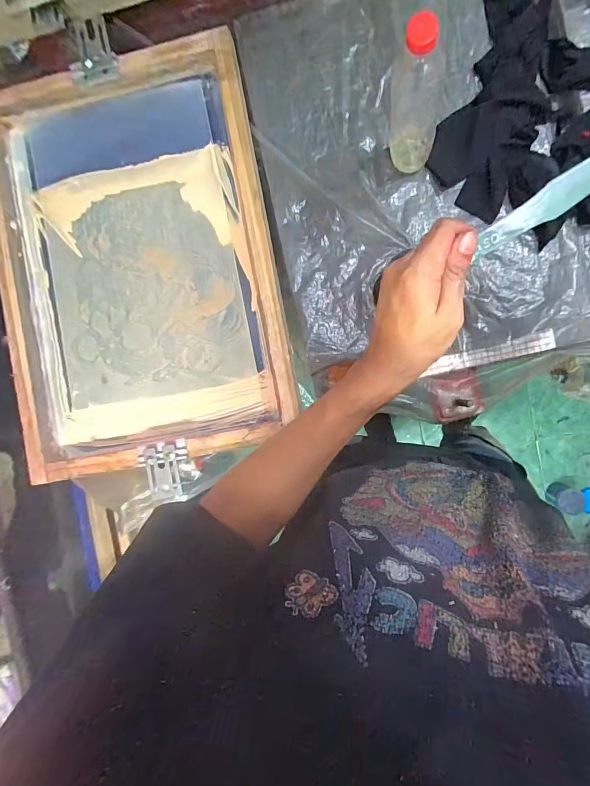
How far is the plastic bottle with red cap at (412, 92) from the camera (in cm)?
50.4
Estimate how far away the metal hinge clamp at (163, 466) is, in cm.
61.0
